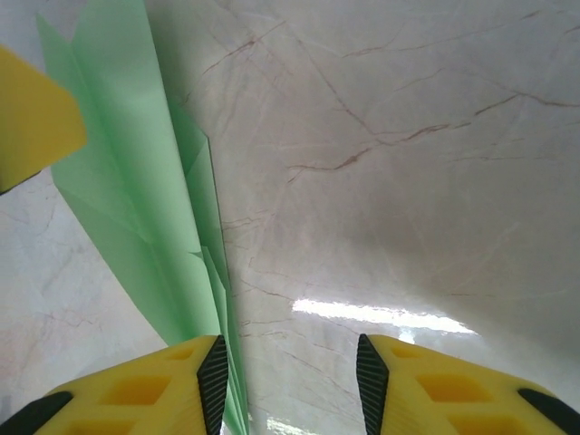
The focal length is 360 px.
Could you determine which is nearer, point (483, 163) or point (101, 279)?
point (483, 163)

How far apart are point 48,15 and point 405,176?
19.4cm

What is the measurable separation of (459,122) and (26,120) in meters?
0.108

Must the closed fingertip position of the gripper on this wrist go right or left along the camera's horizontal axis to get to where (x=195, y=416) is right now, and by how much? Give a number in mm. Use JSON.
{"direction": "left", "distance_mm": 19}

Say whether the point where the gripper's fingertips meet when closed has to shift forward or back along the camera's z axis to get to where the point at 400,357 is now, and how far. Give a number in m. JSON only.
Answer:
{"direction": "back", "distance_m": 0.017}

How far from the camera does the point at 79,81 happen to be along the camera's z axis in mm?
162

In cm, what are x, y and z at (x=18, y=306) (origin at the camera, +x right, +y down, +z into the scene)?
(-21.0, 6.9, 27.7)

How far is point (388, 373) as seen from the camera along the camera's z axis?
6.8 cm

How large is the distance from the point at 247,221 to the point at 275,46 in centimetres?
6.3

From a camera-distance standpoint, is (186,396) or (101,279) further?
(101,279)

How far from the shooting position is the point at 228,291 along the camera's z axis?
150 mm

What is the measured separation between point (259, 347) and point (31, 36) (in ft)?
0.665

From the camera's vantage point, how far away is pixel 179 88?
0.143 m

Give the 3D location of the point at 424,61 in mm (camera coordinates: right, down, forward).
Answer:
(37, -43, 95)

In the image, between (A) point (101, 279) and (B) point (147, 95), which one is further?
(A) point (101, 279)

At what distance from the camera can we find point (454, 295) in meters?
0.104

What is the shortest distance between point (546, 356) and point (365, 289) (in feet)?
0.168

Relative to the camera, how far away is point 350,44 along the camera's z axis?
105mm

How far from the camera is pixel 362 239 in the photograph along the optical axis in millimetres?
116

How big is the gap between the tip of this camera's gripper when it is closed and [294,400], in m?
0.066

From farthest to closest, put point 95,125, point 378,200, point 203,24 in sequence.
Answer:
1. point 95,125
2. point 203,24
3. point 378,200

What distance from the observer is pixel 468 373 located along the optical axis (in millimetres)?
67

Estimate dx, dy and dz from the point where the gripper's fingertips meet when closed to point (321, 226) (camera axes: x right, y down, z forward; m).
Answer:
(0.011, -0.033, 0.030)

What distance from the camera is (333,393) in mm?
135

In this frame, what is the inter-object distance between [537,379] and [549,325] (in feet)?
0.054

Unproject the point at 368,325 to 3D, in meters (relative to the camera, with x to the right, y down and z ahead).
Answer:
(0.028, 0.036, 0.121)

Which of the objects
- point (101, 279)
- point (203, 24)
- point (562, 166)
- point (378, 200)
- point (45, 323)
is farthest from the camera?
point (45, 323)
